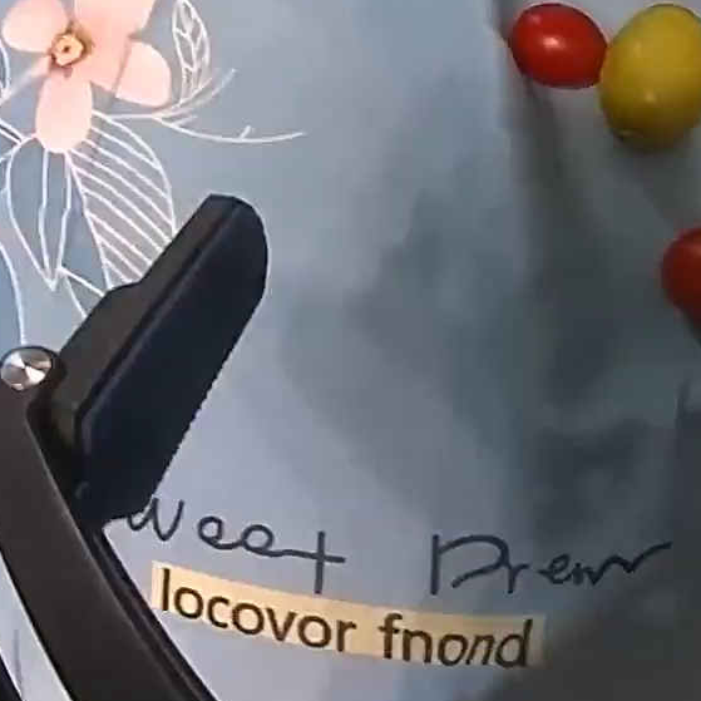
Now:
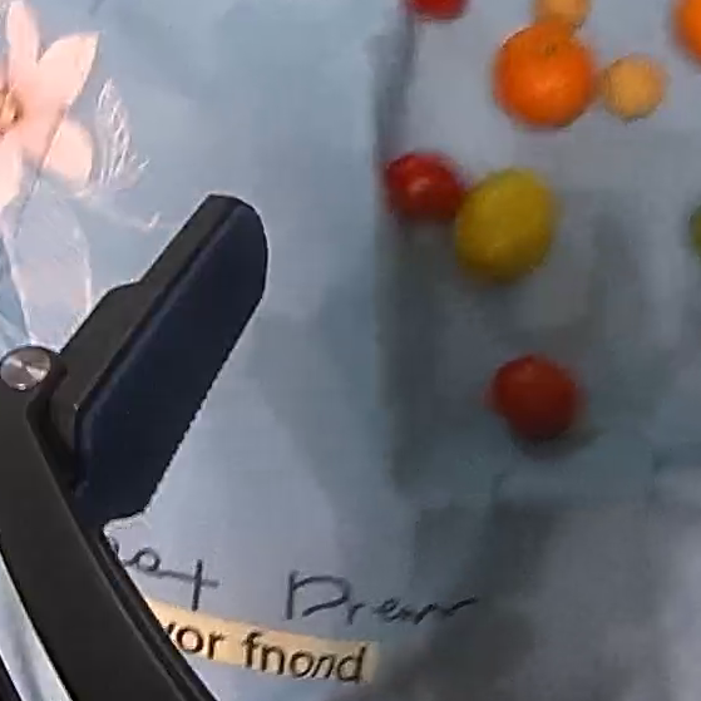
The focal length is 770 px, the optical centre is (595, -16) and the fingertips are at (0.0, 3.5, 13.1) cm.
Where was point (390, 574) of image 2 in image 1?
[557, 524]
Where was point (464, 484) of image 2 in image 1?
[641, 396]
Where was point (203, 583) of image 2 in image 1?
[327, 560]
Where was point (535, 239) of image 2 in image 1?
[694, 87]
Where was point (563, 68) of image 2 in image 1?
out of view
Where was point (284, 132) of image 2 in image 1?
[387, 12]
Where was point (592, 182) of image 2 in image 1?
out of view
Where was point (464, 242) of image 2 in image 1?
[610, 103]
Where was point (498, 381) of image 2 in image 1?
[669, 263]
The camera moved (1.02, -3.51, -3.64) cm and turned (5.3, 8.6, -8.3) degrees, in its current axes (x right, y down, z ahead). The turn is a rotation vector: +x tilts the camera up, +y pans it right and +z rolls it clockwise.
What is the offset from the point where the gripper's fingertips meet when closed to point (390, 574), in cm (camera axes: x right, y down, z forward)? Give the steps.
In image 1: (557, 524)
Lens distortion: too large to triangulate
Depth by eye: about 15.9 cm
Right of the camera: about -5.6 cm
Down from the camera: about 16.2 cm
Offset = (right, down, depth) - fingertips = (-5.6, 16.2, 15.9) - (0.0, 3.5, 13.1) = (-5.6, 12.7, 2.8) cm
Between the fingers? no
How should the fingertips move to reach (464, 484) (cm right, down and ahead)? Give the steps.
In image 1: (641, 396)
Lens distortion: too large to triangulate
Depth by eye: about 18.4 cm
Right of the camera: about -3.7 cm
Down from the camera: about 14.3 cm
Offset = (right, down, depth) - fingertips = (-3.7, 14.3, 18.4) - (0.0, 3.5, 13.1) = (-3.7, 10.8, 5.3) cm
Between the fingers? no
